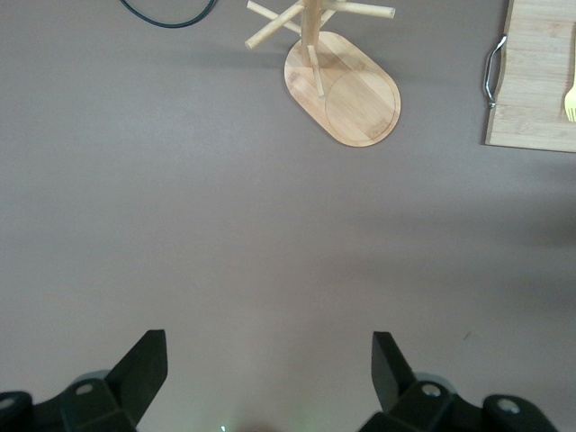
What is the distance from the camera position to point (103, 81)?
60.8 cm

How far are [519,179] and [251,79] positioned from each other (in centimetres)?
50.5

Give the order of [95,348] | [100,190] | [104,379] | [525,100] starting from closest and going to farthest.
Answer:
[104,379], [525,100], [100,190], [95,348]

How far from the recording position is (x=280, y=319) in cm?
66.8

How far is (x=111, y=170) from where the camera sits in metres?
0.63

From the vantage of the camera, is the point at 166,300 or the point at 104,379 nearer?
the point at 104,379

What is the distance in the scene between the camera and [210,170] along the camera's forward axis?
0.63 meters

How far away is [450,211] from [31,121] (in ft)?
2.53

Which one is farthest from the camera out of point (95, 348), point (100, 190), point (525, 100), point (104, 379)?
point (95, 348)

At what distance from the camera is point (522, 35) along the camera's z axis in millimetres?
564

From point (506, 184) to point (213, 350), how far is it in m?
0.63

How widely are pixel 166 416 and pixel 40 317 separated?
0.32 metres

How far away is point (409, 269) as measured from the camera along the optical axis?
646 mm

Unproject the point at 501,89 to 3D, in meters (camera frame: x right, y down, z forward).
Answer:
(0.352, -0.218, 0.578)

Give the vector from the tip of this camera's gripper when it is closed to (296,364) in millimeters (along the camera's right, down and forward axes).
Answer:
(22, 222, 518)

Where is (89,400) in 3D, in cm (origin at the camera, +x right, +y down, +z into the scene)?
(-5.9, 5.3, 10.1)

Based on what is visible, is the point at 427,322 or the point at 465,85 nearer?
the point at 465,85

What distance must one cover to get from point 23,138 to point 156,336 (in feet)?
2.22

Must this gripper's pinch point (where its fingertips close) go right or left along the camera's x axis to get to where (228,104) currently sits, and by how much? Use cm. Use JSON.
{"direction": "left", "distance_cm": 9.9}

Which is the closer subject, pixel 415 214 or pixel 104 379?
pixel 104 379

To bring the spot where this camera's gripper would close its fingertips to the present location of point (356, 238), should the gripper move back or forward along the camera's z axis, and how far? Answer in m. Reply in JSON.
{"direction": "forward", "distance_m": 0.476}

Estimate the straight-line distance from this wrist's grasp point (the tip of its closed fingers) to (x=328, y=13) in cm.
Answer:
44.1

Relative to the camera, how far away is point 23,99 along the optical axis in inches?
24.25

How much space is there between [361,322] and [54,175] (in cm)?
63.4

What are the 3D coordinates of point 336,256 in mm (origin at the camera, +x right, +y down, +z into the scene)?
(84, 67, 646)

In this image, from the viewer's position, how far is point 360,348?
67.3cm

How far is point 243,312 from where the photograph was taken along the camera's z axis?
2.192 ft
